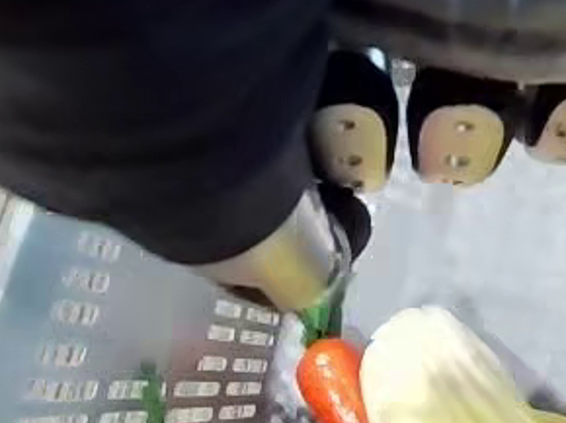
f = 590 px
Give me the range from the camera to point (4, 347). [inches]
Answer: About 8.8in
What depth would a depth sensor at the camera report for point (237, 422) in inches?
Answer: About 14.4in
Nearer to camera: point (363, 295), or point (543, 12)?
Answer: Point (543, 12)
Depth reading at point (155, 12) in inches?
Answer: About 2.1in
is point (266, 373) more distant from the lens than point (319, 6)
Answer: Yes
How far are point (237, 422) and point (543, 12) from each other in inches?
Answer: About 13.5in
